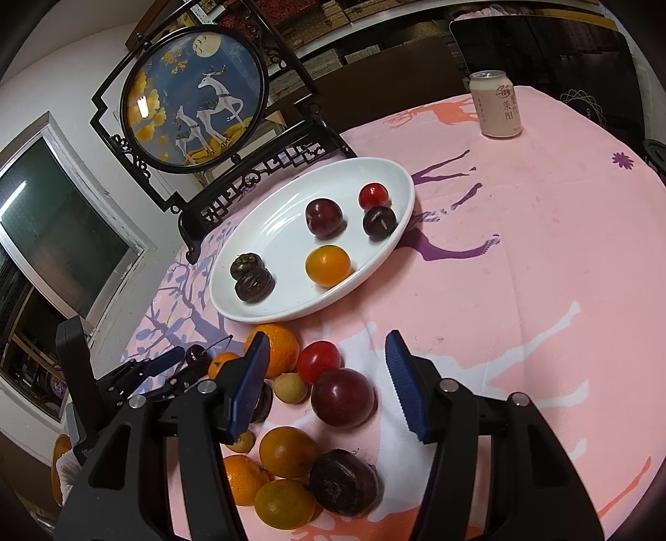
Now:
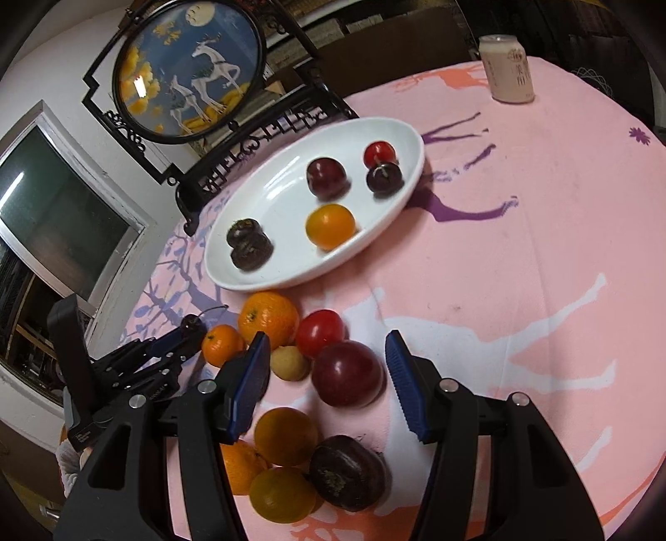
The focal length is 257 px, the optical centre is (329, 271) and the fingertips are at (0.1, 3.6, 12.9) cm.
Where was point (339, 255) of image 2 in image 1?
[336, 292]
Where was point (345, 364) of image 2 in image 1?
[341, 388]
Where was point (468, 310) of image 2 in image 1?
[451, 340]
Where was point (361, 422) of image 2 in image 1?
[355, 438]
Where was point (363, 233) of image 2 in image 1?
[358, 272]
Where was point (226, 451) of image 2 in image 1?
[231, 463]
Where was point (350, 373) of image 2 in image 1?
[345, 396]
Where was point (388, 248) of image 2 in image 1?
[380, 285]
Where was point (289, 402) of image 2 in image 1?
[290, 422]
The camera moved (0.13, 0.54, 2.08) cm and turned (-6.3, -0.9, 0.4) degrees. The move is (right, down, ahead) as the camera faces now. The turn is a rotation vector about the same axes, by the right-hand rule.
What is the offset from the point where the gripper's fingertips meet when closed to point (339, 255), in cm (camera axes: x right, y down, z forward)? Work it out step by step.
Same point in image 1: (336, 292)
Lens distortion: small
Corrected for the turn = (336, 292) rotated by (6.3, 0.9, -0.4) degrees = (340, 264)
Disparity in y = 264 - 255 = 9 px, too small to triangulate
Depth by eye ≈ 15.8 cm
Right of the camera = (x - centre x) * depth / focal length = (339 - 329) * 15.8 / 257 = 0.6 cm
Down from the camera = (y - centre y) * depth / focal length = (255 - 271) * 15.8 / 257 = -1.0 cm
Offset = (right, down, depth) - fingertips = (0.6, -1.0, 15.8) - (0.1, 3.6, 12.9) = (0.5, -4.6, 2.9) cm
Would closing now pinch that exact spot? no
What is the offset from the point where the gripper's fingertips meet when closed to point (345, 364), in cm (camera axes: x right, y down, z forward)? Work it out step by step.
Same point in image 1: (341, 388)
Lens distortion: small
Corrected for the turn = (341, 388) rotated by (6.3, 0.9, -0.4) degrees = (345, 355)
Disparity in y = 355 - 364 = -9 px, too small to triangulate
Depth by eye ≈ 11.7 cm
Right of the camera ≈ 0.8 cm
Down from the camera ≈ 4.4 cm
Offset = (right, down, depth) - fingertips = (0.8, 4.4, 11.7) - (0.1, 3.6, 12.9) = (0.7, 0.8, -1.2) cm
Would closing now pinch that exact spot? yes
